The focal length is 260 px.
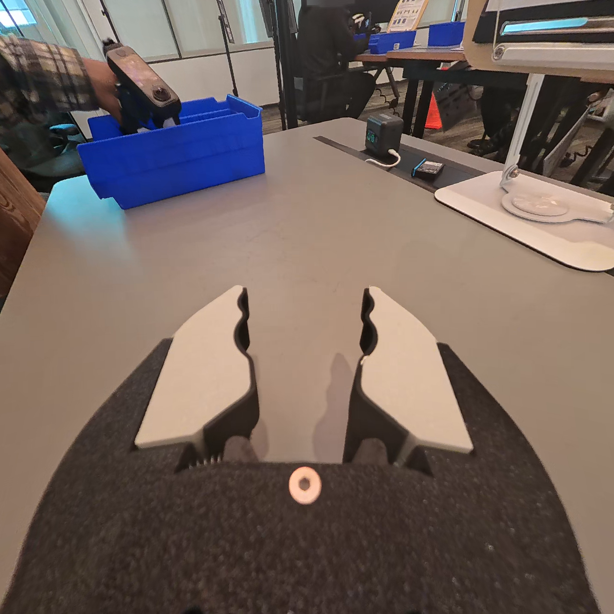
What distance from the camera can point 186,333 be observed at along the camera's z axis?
0.302 ft

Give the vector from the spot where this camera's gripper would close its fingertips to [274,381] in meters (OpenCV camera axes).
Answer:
(-0.026, 0.069, 0.064)

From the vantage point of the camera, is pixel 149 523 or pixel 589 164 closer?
pixel 149 523

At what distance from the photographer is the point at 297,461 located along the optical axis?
0.169 meters

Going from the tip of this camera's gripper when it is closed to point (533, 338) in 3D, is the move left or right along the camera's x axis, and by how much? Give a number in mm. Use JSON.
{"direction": "right", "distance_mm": 190}

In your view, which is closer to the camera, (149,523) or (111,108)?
(149,523)

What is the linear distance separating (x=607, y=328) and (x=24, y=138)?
293.1 cm

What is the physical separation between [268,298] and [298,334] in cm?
5.9

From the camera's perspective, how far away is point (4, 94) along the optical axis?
0.377 meters

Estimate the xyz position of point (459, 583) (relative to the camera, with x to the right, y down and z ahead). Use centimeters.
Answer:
(2.3, 4.1, 3.9)

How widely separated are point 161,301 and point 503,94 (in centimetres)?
260.0

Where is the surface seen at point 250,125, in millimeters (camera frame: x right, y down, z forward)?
(-95, -306, 435)

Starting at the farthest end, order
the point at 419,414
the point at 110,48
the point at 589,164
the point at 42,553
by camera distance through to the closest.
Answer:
the point at 589,164 > the point at 110,48 > the point at 419,414 > the point at 42,553

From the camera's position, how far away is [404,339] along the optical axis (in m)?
0.092

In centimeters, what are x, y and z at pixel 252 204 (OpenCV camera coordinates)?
(-8.9, -16.8, 42.3)

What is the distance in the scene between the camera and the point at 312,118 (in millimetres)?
2201

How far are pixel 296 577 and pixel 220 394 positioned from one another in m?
0.042

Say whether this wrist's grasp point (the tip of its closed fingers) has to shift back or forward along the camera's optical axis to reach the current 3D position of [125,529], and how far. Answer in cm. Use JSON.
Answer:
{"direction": "back", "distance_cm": 10.1}

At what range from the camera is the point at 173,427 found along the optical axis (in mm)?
62

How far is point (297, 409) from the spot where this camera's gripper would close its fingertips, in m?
0.098

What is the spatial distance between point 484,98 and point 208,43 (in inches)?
160.25

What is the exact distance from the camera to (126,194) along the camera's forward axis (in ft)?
1.393

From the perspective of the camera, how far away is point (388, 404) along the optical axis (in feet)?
0.227

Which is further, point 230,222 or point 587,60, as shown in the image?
point 230,222

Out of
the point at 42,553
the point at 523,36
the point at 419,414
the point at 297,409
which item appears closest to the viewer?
the point at 42,553

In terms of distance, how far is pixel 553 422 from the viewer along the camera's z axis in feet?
0.565

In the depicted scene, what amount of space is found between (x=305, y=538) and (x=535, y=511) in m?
0.045
